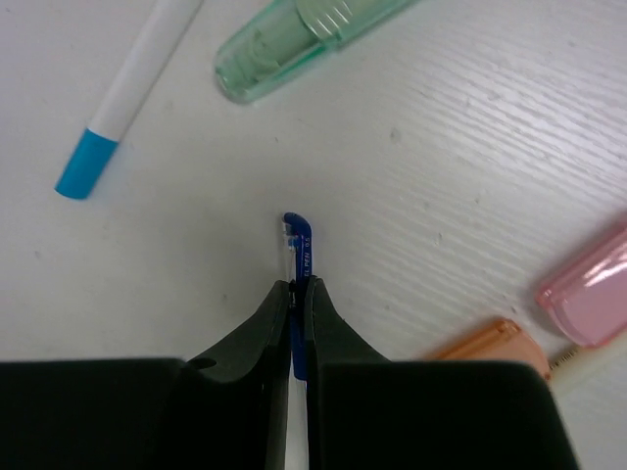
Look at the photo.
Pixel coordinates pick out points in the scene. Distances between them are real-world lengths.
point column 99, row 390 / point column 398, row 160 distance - 12.7 centimeters
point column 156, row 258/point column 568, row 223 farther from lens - point column 156, row 258
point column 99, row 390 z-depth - 3.2 centimeters
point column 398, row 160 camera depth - 14.2 centimeters
